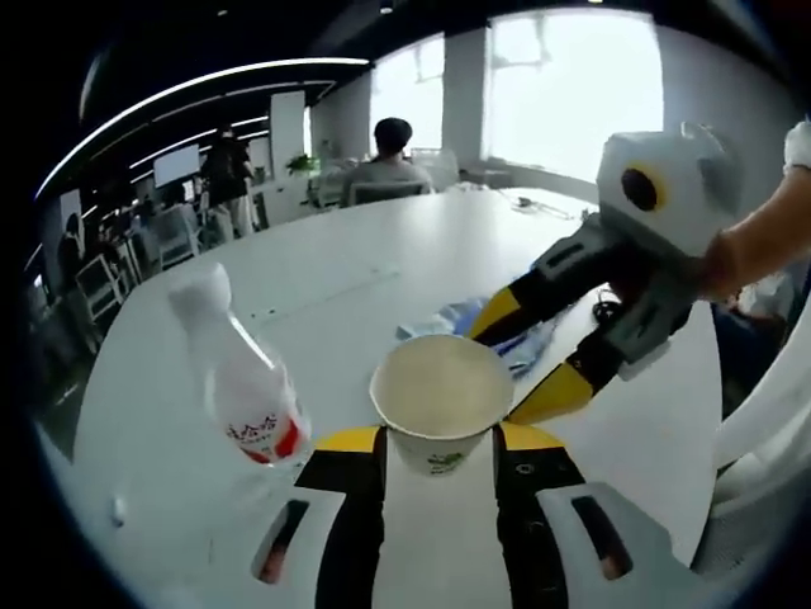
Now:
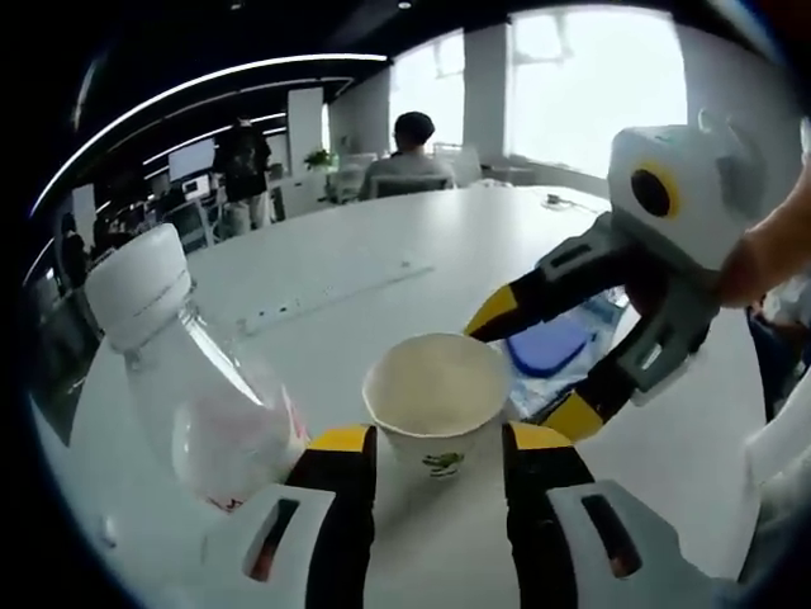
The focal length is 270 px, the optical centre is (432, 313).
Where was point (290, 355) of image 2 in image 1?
[280, 349]
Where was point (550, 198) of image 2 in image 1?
[521, 201]
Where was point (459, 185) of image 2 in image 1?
[437, 190]
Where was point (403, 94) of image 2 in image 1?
[383, 98]
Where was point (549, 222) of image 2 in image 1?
[520, 225]
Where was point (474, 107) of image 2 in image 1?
[453, 111]
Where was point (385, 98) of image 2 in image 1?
[366, 101]
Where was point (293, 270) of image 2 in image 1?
[279, 277]
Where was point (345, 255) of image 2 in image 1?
[325, 263]
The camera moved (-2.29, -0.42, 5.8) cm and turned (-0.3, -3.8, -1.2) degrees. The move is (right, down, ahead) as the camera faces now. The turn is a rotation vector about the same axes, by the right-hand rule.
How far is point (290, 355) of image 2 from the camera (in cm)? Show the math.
Same point in image 1: (280, 349)
Lens distortion: too large to triangulate
Estimated depth ≈ 25.3 cm
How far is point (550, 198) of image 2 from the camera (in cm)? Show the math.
Same point in image 1: (521, 201)
Lens distortion: too large to triangulate
Estimated depth ≈ 101.0 cm
